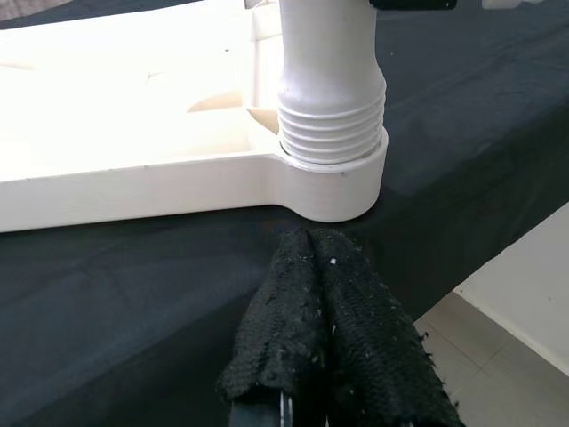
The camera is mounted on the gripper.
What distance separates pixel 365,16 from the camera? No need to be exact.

around 0.14 meters

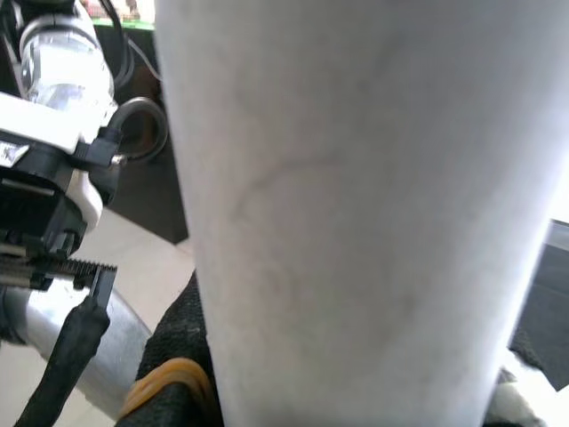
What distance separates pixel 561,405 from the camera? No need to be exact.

around 0.06 meters

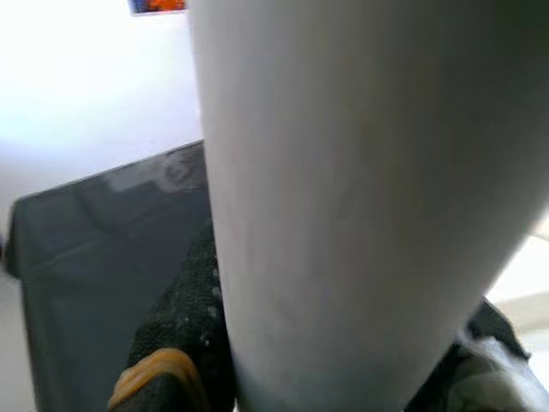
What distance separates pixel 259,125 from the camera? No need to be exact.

around 0.05 meters

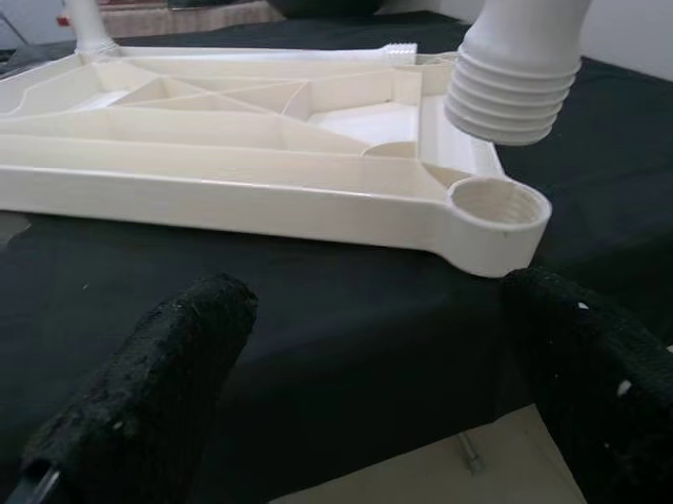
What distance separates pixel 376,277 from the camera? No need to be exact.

around 0.23 meters

